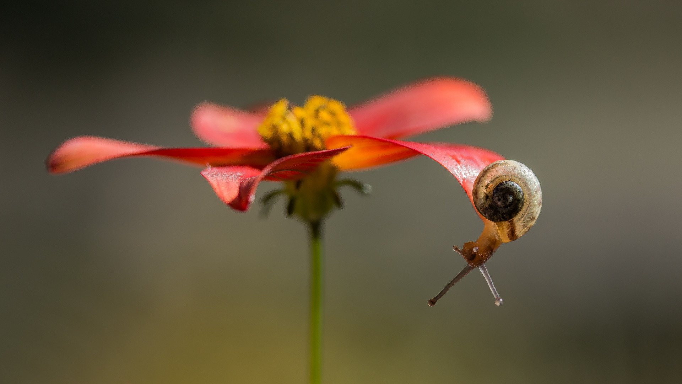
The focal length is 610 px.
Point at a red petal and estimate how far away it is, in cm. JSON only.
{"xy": [119, 148], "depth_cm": 4.9}
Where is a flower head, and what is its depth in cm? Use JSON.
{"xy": [327, 149], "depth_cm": 5.2}
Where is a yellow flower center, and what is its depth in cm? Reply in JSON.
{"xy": [304, 125], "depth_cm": 5.4}
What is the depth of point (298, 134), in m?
0.054
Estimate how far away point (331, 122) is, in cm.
5.6
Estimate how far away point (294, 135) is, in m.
0.054
